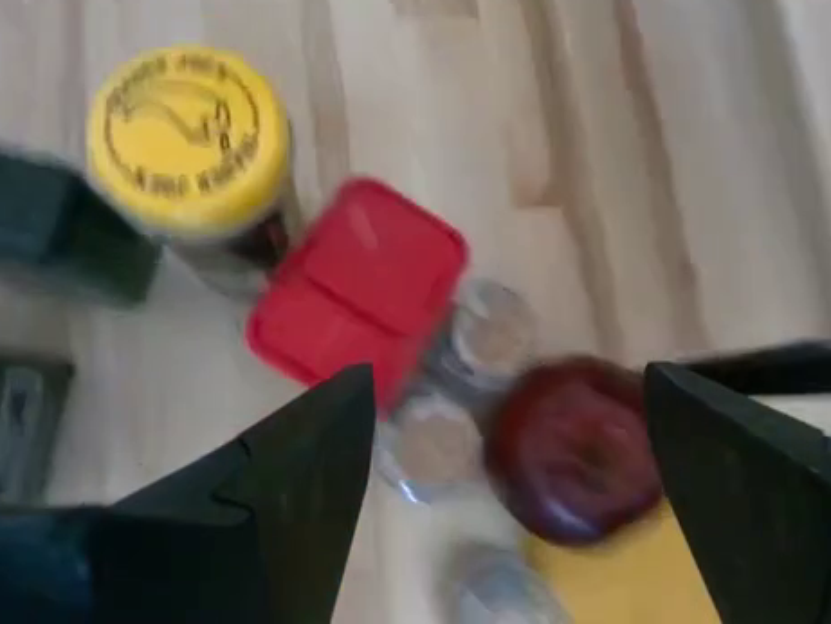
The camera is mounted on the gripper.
(1) Suppose a tracker confused the two and placed the dark red round knob at column 570, row 448 at the yellow-lidded jar at column 186, row 123's location. In the image, is its error toward the left or right?
Solution: Left
(2) To back off from the yellow-lidded jar at column 186, row 123, should the gripper head left or right in the camera's view?
Solution: Right
(3) If the image were cropped to keep only x < width / 2, would the dark red round knob at column 570, row 448 be cut out?
Solution: Yes
